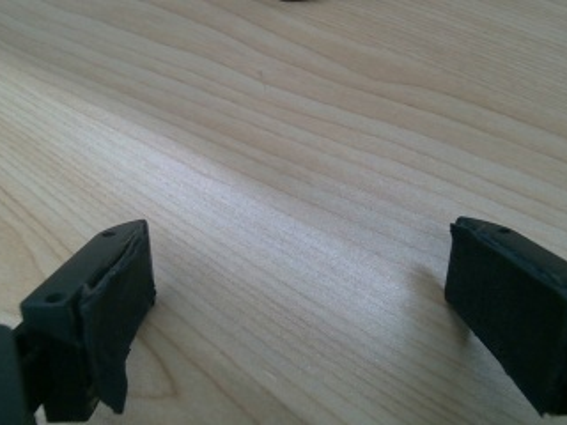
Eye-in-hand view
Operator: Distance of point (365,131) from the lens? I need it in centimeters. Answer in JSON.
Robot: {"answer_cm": 13.2}
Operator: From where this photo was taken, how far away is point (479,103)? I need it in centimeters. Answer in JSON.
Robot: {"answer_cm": 14.0}
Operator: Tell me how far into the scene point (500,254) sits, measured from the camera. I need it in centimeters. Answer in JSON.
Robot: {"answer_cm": 7.3}
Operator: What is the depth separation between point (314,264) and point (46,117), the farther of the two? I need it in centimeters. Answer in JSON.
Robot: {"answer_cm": 2.1}
